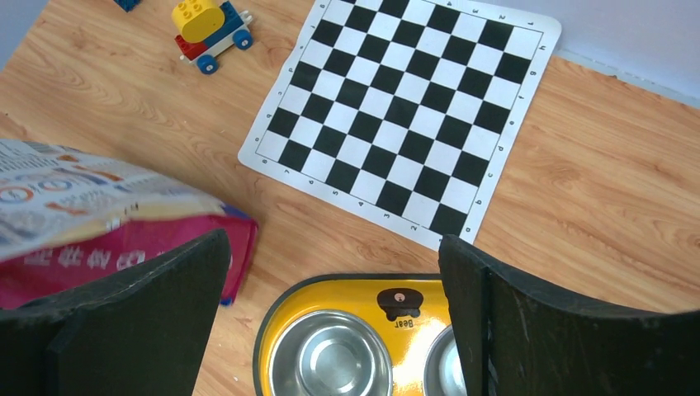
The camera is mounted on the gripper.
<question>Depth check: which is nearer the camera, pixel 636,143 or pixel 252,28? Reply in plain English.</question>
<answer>Of pixel 636,143 and pixel 252,28, the lower depth value goes to pixel 636,143.</answer>
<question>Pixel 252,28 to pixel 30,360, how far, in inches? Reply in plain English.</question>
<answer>Going straight from pixel 252,28 to pixel 30,360 covers 22.3 inches.</answer>
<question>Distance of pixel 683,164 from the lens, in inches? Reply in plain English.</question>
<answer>The camera is separated from pixel 683,164 by 16.4 inches.</answer>
